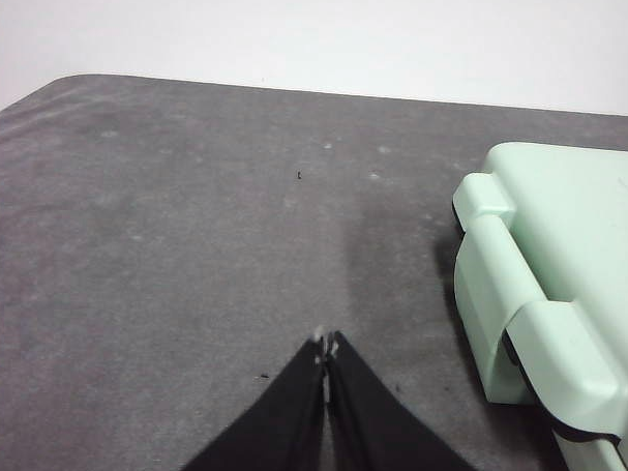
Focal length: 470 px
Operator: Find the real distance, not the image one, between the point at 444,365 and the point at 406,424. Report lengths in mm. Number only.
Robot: 202
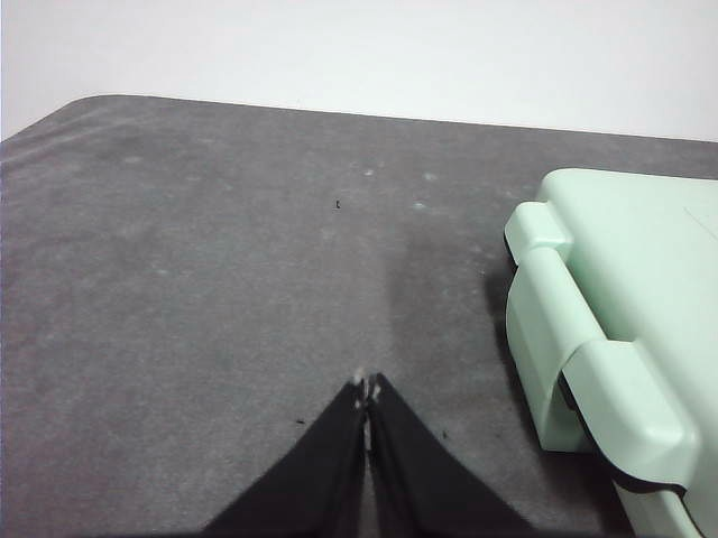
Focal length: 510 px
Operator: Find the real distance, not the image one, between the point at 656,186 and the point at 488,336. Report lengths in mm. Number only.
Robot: 139
